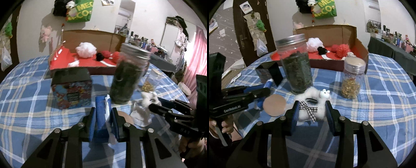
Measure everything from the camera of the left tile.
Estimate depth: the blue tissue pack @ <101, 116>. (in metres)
0.111 m
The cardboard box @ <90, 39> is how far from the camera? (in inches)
14.6 in
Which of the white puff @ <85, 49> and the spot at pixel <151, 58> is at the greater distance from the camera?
the spot at pixel <151, 58>
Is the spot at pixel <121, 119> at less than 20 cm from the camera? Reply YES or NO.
YES
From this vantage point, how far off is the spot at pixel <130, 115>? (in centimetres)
16.1 cm
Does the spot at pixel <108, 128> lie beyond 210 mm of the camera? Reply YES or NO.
NO
